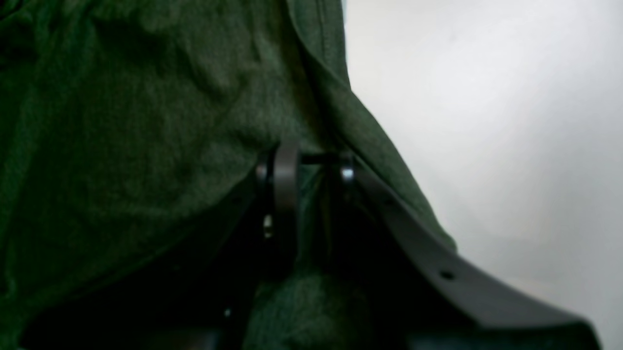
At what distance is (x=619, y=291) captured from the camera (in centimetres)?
12.1
